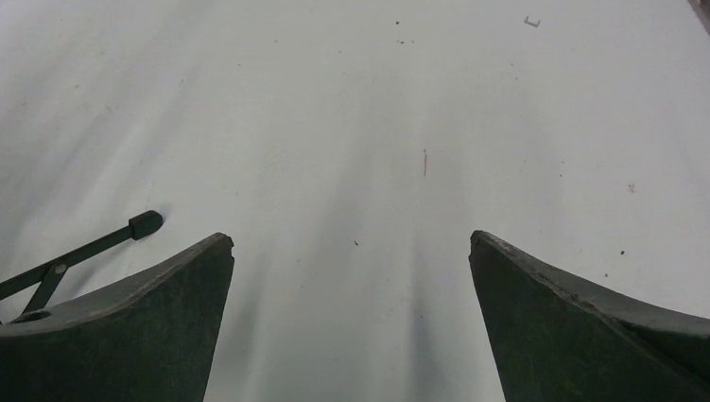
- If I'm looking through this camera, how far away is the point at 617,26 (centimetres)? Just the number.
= 38.5
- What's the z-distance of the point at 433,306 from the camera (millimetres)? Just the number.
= 239
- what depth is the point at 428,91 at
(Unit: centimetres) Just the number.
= 34.8
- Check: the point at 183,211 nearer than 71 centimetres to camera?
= yes
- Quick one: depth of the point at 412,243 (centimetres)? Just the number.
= 26.4
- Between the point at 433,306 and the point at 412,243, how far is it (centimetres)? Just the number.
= 4.3
